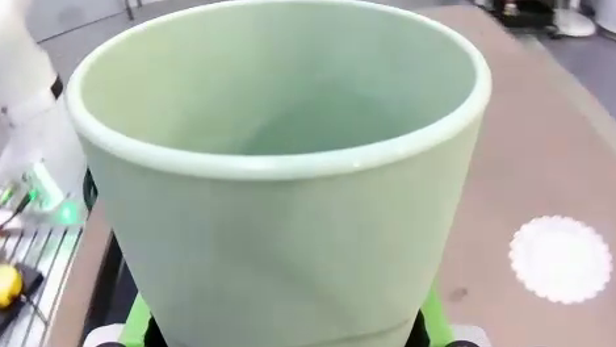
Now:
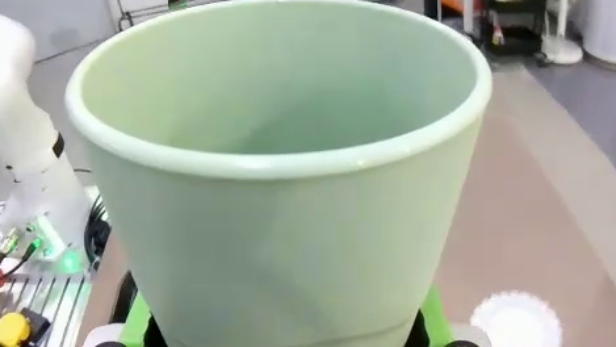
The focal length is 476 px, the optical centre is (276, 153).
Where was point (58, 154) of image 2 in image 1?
[56, 96]
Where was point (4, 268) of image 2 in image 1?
out of view
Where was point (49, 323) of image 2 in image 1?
[43, 277]
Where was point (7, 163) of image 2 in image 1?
[2, 106]
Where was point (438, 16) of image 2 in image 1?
out of view
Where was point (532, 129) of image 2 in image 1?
[547, 101]
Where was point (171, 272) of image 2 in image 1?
on the gripper
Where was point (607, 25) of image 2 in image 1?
out of view
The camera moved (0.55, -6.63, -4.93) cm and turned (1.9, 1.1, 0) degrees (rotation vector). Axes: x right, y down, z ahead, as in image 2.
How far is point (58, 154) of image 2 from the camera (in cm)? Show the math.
In image 1: (56, 96)
Lens distortion: too large to triangulate
Depth by eye ≈ 73.5 cm
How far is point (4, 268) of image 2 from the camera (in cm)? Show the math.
In image 1: out of view, so can't triangulate
Depth by eye ≈ 74.1 cm
